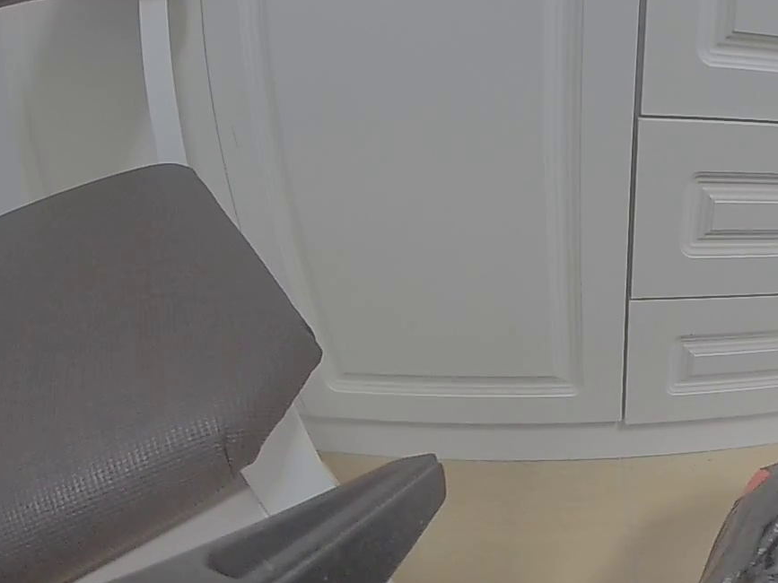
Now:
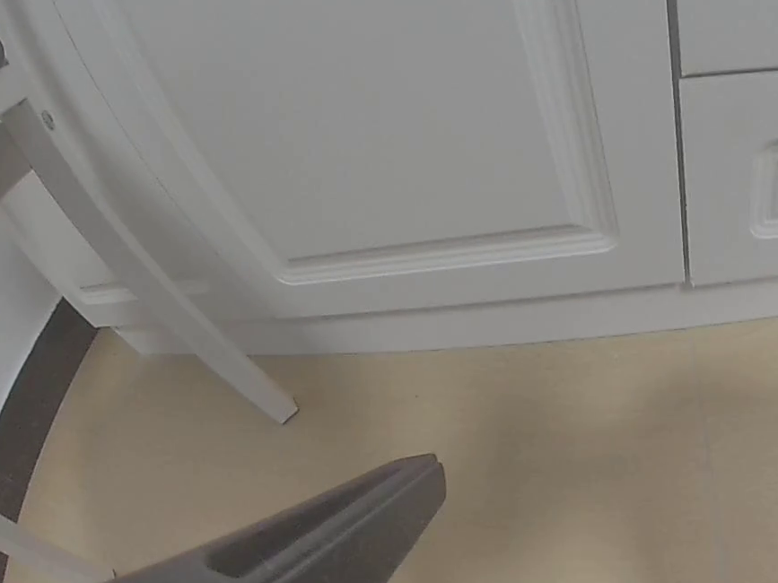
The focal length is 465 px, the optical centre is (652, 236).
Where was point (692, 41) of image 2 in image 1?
[638, 282]
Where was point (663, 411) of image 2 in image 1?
[602, 512]
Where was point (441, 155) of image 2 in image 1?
[484, 326]
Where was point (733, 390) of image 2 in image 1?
[652, 501]
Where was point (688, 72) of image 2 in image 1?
[634, 297]
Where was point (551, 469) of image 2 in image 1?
[519, 547]
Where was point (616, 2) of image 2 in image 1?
[601, 259]
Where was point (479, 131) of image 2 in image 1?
[511, 315]
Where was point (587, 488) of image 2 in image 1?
[545, 561]
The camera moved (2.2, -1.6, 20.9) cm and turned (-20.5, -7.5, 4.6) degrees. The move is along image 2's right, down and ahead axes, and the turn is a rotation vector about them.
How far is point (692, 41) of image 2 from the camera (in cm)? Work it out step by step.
Same point in image 1: (638, 282)
Lens distortion: too large to triangulate
Estimated depth ≈ 23.4 cm
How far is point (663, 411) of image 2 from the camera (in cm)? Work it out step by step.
Same point in image 1: (602, 512)
Lens distortion: too large to triangulate
Estimated depth ≈ 38.4 cm
